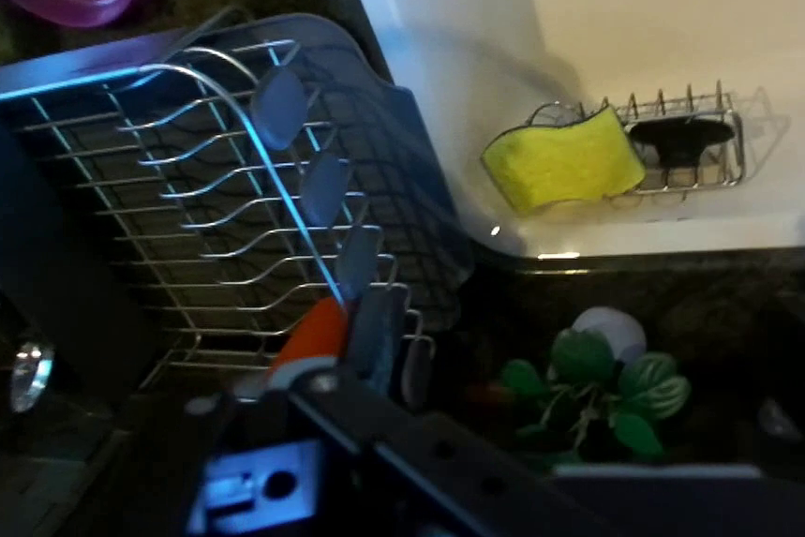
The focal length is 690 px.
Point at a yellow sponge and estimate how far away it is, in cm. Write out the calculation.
Location: (552, 163)
Opposite edges: (493, 179), (632, 146)
Apparent span = √((632 − 493)² + (179 − 146)²) = 143 px
Actual span ≈ 12.1 cm
Distance = focal length × actual span / apparent span = 690 × 12.1 / 143 = 58.4 cm
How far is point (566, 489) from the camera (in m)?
0.094
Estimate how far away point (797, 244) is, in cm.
50.5
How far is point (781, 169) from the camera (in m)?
0.557
